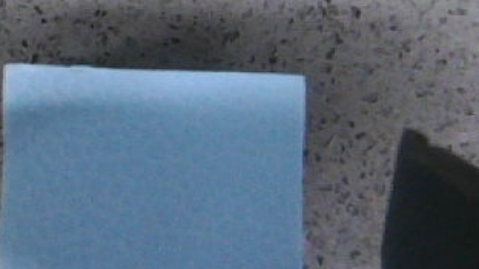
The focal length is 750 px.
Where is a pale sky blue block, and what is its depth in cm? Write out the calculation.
Pixel: (151, 266)
Opposite edges: (0, 227), (301, 232)
Size in the image = sqrt((301 - 0)^2 + (232 - 227)^2) = 301 px
Actual size ≈ 5.8 cm
Distance from the camera = focal length * actual size / size in the image = 750 * 5.8 / 301 = 14.5 cm
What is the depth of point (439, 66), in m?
0.218
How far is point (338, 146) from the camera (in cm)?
21.2
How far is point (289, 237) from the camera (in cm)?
14.7
